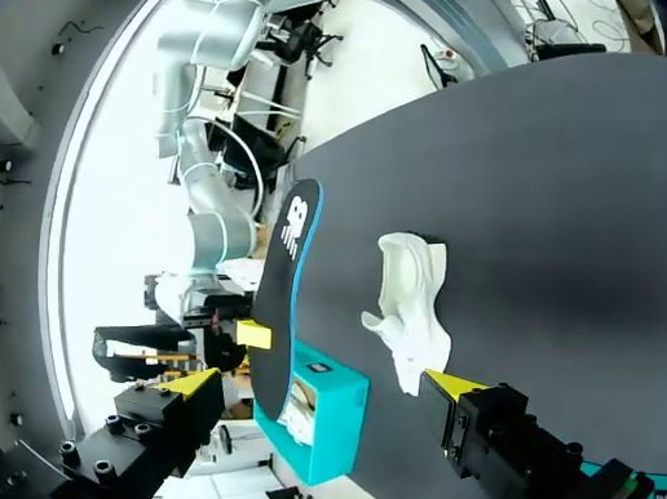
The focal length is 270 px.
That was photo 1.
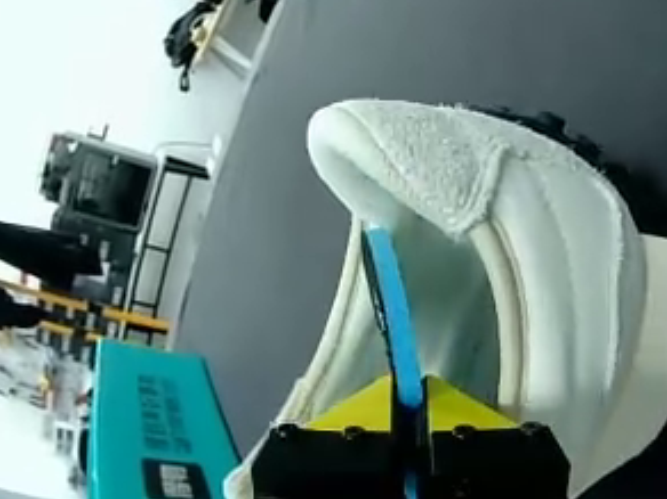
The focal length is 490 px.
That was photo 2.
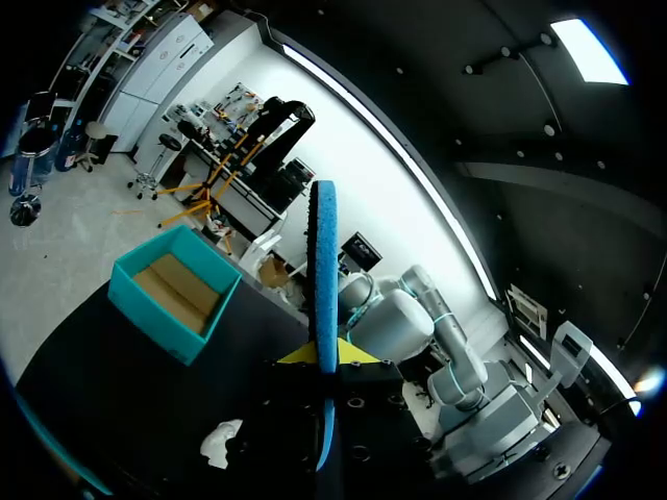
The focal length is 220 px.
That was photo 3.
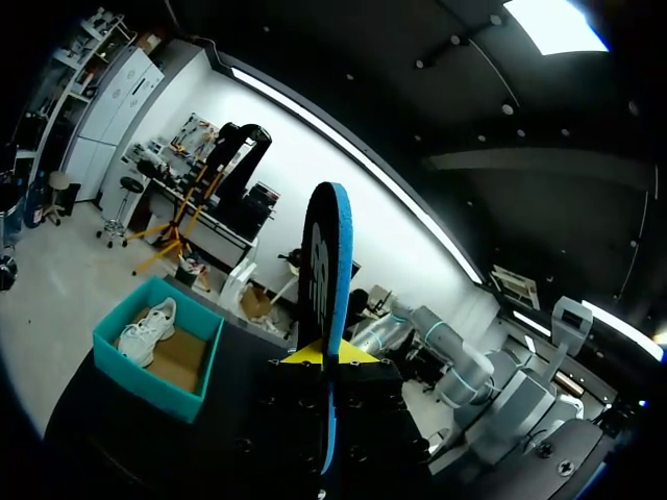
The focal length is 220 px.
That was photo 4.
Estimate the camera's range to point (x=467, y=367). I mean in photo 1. 0.392 meters
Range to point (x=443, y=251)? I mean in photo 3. 3.594 meters
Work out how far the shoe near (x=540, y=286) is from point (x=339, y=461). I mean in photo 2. 0.051 meters
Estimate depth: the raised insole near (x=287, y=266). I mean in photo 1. 0.254 meters
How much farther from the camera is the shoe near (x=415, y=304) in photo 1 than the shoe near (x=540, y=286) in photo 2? 0.319 meters
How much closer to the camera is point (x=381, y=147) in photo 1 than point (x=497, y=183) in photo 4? 1.724 meters
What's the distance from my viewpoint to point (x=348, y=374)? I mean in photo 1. 0.592 meters
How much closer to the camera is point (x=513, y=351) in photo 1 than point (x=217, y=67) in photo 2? 2.445 meters
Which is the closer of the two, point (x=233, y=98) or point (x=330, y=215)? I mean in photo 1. point (x=330, y=215)
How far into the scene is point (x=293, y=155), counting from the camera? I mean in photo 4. 2.849 meters
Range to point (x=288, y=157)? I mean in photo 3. 2.810 meters
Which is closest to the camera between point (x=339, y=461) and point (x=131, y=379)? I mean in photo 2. point (x=339, y=461)
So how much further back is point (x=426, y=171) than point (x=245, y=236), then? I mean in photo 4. 0.514 meters
